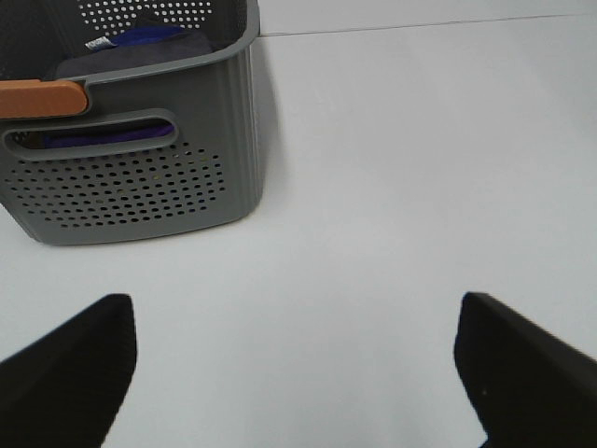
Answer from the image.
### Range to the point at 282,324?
Estimated at 37.6cm.

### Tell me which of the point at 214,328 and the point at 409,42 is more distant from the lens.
The more distant is the point at 409,42.

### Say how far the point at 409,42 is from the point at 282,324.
~44.0cm

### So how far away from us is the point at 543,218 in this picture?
It's roughly 43.6cm from the lens.

